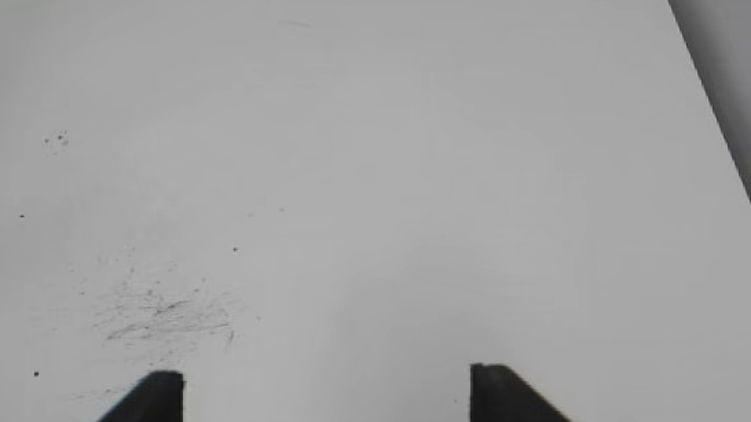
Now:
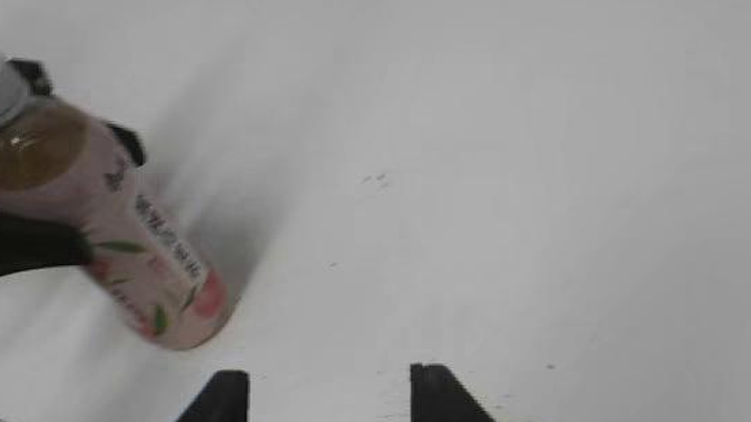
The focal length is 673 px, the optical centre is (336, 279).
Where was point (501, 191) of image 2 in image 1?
[214, 118]
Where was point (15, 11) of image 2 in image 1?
out of view
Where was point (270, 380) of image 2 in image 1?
[9, 302]
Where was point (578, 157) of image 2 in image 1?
[274, 86]
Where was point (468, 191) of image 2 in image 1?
[185, 121]
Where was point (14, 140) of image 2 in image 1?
out of view
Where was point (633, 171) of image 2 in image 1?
[319, 92]
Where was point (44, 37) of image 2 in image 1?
out of view
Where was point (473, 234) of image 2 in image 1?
[195, 153]
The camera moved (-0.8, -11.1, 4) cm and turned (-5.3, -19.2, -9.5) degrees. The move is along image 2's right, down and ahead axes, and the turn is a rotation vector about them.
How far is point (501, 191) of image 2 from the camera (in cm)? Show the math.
Match in image 1: (214, 118)
Lens distortion: small
Without the rotation = (214, 118) rotated by (5.3, 19.2, 9.5) degrees = (475, 50)
Shift in y = 50 - 191 = -141 px
Pixels from centre = 50 - 279 = -229 px
Depth = (focal length * move down - pixels from centre * move ahead) / shift = (673 * (-11.1) - (-229) * 4) / (-141) = (-7470.3 - (-916)) / (-141) = -6554.3 / (-141) = 46.5 cm
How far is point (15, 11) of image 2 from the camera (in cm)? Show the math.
Match in image 1: out of view, so can't triangulate
Depth ~ 68.8 cm
